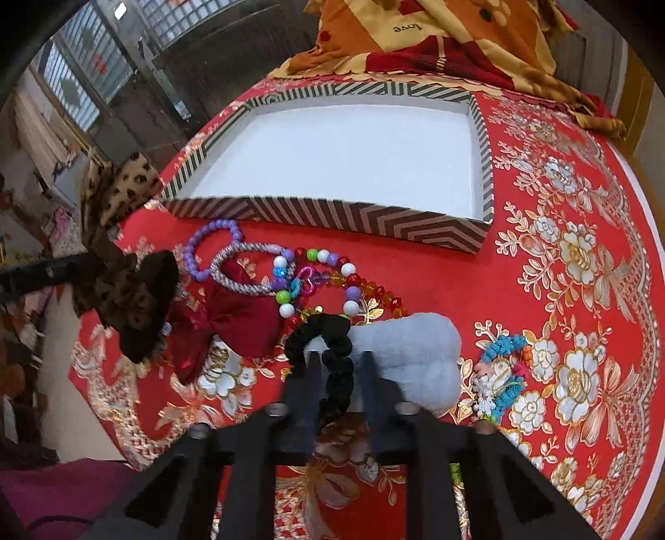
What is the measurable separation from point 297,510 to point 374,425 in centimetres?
11.5

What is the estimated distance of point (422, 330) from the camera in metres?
0.114

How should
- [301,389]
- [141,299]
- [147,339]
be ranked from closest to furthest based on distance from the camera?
[301,389] → [141,299] → [147,339]

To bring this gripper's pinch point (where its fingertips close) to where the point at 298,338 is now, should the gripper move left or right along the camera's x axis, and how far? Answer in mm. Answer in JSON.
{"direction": "left", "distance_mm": 21}

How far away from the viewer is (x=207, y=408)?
16.2 centimetres

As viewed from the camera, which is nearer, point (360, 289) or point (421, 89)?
point (360, 289)

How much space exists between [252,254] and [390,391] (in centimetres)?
16.5

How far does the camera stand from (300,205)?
6.94 inches

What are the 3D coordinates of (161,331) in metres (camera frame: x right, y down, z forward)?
(-0.165, 0.035, 0.202)

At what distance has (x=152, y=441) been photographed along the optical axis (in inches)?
6.23

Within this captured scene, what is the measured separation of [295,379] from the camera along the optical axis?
97mm

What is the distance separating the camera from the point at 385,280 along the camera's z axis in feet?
0.569

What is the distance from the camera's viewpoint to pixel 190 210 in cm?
23.3

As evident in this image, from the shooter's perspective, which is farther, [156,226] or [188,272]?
[156,226]

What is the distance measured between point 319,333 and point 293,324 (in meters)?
0.045

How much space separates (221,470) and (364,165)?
24.7 centimetres

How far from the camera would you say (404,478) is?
0.119 m

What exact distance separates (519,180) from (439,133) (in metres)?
0.101

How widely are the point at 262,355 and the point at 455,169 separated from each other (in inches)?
8.82

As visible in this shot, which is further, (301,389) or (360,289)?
(360,289)

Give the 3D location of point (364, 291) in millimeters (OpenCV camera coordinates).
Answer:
(20, -2, 169)

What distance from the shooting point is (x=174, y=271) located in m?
0.207

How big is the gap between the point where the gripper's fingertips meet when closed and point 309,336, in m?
0.021

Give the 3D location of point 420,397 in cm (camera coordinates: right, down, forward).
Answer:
(3.9, 4.7, 10.6)

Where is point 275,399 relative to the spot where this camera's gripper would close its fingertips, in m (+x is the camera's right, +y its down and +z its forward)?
(-0.040, 0.032, 0.027)

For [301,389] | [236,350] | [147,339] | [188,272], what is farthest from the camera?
[188,272]

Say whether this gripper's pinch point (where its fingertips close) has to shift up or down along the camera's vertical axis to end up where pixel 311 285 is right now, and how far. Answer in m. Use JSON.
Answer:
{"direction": "up", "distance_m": 0.043}
